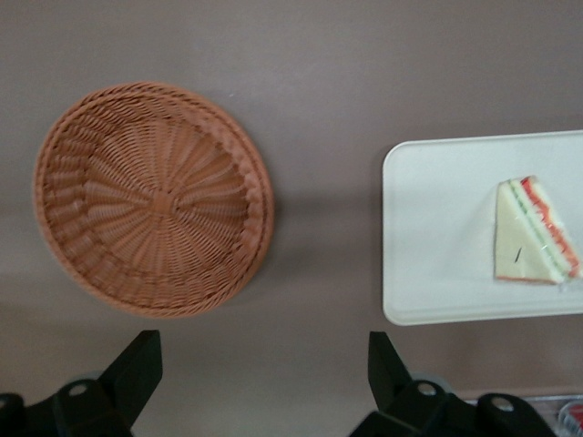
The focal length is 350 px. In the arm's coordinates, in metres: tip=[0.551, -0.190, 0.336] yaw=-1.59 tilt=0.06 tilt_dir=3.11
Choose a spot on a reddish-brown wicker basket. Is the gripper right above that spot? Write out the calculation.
Reddish-brown wicker basket: pixel (150, 196)
Where the gripper would land: (283, 208)
Offset right in the image ≈ -0.177 m
Offset up in the image ≈ 0.022 m
Image right, in the arm's axes = (cos(yaw), sin(yaw)) = (cos(-1.59), sin(-1.59)) = (-0.019, -1.000)
Image up, in the arm's axes = (-sin(yaw), cos(yaw)) = (1.000, -0.019)
Move = offset right * image right + offset up * image up = -0.177 * (-0.019, -1.000) + 0.022 * (1.000, -0.019) = (0.025, 0.177) m
New position = tip + move = (0.551, -0.190) + (0.025, 0.177) = (0.576, -0.013) m
Distance to move = sqrt(0.025^2 + 0.177^2) = 0.179 m
Lined up (within 0.02 m)? 0.179 >= 0.02, so no
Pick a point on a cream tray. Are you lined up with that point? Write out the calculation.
Cream tray: pixel (428, 273)
Where the gripper would land: (283, 208)
Offset right in the image ≈ 0.209 m
Offset up in the image ≈ -0.100 m
Image right, in the arm's axes = (cos(yaw), sin(yaw)) = (cos(-1.59), sin(-1.59)) = (-0.019, -1.000)
Image up, in the arm's axes = (-sin(yaw), cos(yaw)) = (1.000, -0.019)
Move = offset right * image right + offset up * image up = 0.209 * (-0.019, -1.000) + (-0.100) * (1.000, -0.019) = (-0.104, -0.207) m
New position = tip + move = (0.551, -0.190) + (-0.104, -0.207) = (0.447, -0.397) m
Distance to move = sqrt((-0.104)^2 + (-0.207)^2) = 0.232 m
Lined up (within 0.02 m)? 0.232 >= 0.02, so no
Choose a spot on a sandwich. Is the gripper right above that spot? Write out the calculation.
Sandwich: pixel (533, 232)
Where the gripper would land: (283, 208)
Offset right in the image ≈ 0.311 m
Offset up in the image ≈ -0.024 m
Image right, in the arm's axes = (cos(yaw), sin(yaw)) = (cos(-1.59), sin(-1.59)) = (-0.019, -1.000)
Image up, in the arm's axes = (-sin(yaw), cos(yaw)) = (1.000, -0.019)
Move = offset right * image right + offset up * image up = 0.311 * (-0.019, -1.000) + (-0.024) * (1.000, -0.019) = (-0.030, -0.311) m
New position = tip + move = (0.551, -0.190) + (-0.030, -0.311) = (0.521, -0.501) m
Distance to move = sqrt((-0.030)^2 + (-0.311)^2) = 0.312 m
Lined up (within 0.02 m)? 0.312 >= 0.02, so no
